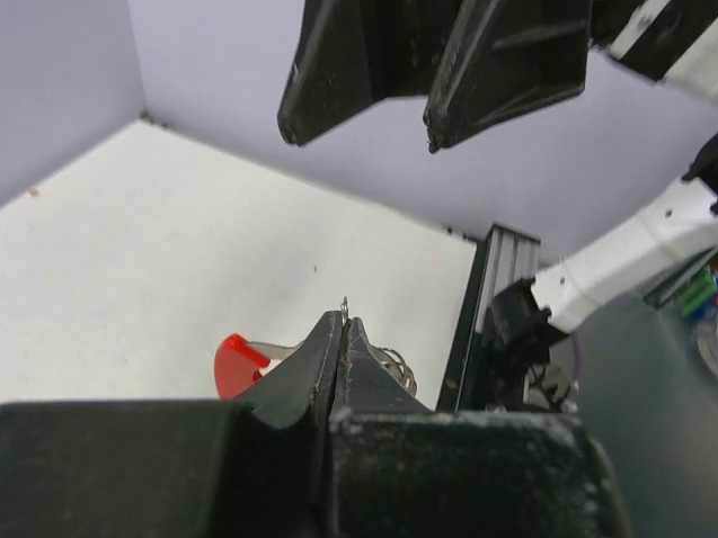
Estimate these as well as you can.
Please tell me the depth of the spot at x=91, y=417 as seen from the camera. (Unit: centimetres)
3.3 cm
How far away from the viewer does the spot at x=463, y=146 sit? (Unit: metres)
0.750 m
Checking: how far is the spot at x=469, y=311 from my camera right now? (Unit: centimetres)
68.8 cm
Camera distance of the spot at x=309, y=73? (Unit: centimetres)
17.0 cm
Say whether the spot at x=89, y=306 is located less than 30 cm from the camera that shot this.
No
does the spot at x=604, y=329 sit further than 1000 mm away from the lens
No
